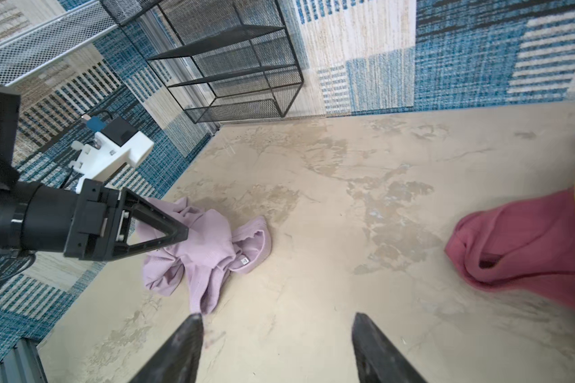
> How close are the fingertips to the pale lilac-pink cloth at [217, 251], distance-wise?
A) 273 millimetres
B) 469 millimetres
A) 273 millimetres
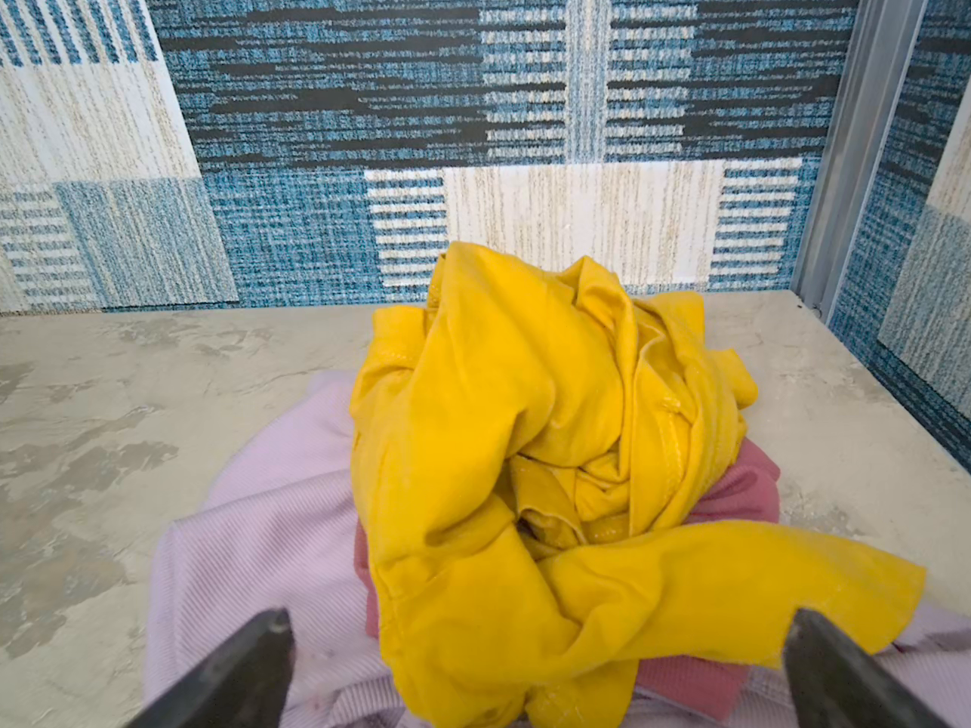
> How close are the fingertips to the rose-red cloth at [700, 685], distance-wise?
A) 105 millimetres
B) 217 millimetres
A) 105 millimetres
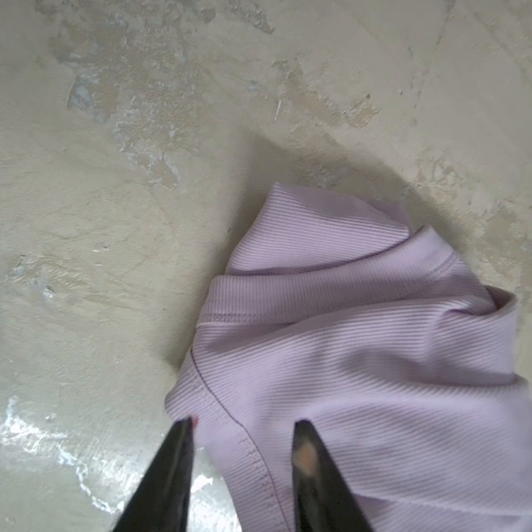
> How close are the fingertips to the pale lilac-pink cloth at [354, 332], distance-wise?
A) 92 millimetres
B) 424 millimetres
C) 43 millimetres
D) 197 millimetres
A) 92 millimetres
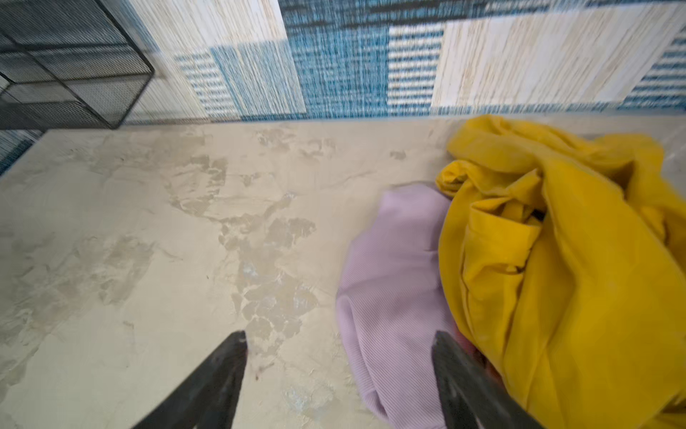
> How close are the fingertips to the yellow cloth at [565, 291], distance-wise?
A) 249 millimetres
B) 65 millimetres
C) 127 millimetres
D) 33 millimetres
C) 127 millimetres
